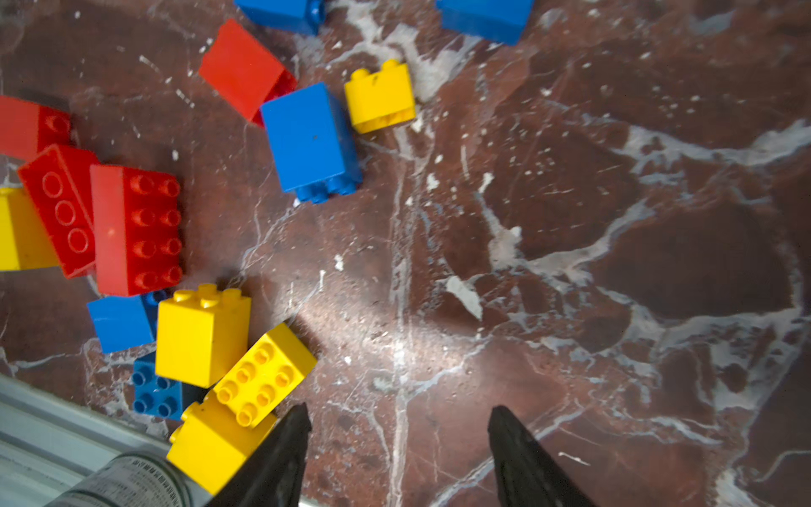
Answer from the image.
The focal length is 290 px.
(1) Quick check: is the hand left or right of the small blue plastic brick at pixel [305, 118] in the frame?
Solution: Right.
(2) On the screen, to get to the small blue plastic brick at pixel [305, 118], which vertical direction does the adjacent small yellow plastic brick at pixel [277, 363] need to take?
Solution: Up.
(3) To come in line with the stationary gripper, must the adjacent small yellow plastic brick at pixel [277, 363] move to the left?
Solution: No.
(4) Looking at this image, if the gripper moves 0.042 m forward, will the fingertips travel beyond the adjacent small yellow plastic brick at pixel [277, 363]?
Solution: No.
